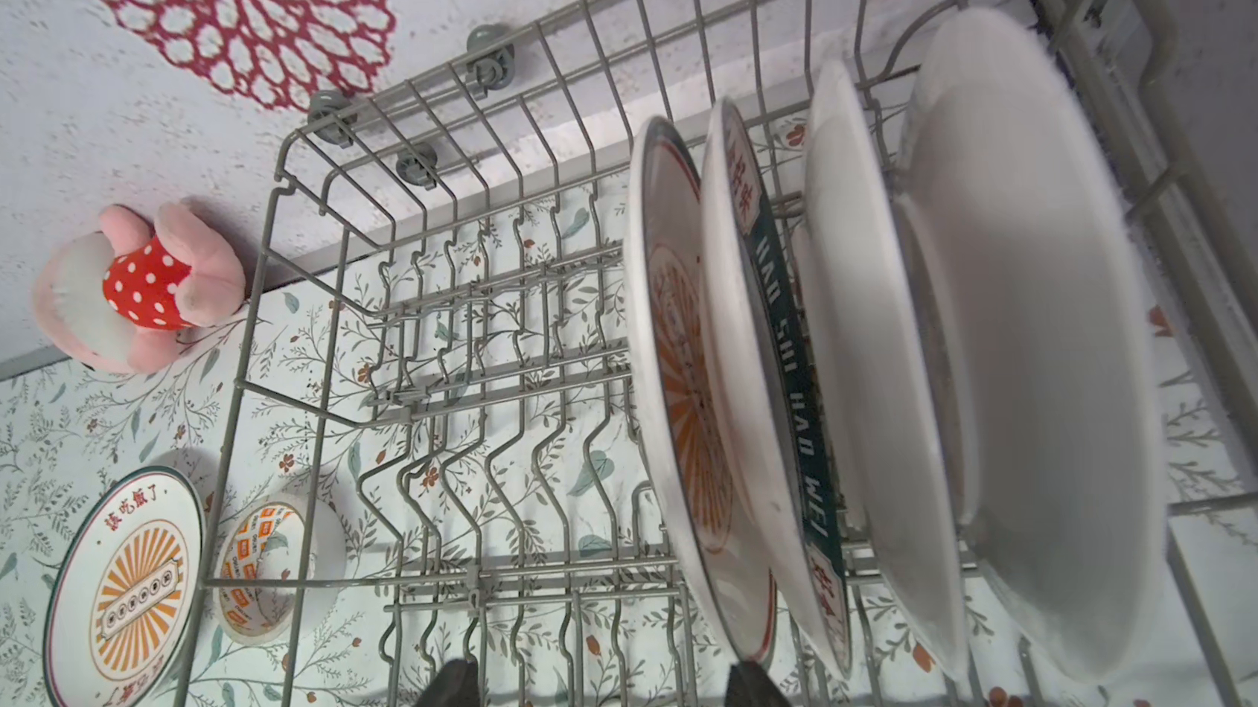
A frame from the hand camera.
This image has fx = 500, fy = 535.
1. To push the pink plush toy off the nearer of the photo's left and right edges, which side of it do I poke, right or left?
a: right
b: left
a
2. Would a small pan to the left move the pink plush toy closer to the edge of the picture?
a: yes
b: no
b
